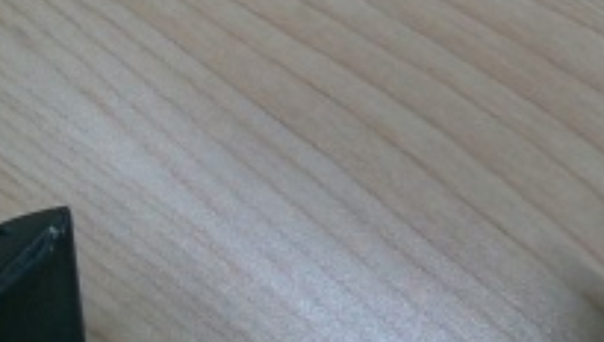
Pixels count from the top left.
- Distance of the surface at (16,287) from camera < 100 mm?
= yep
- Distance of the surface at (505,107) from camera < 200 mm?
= yep
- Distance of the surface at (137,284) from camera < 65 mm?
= nope
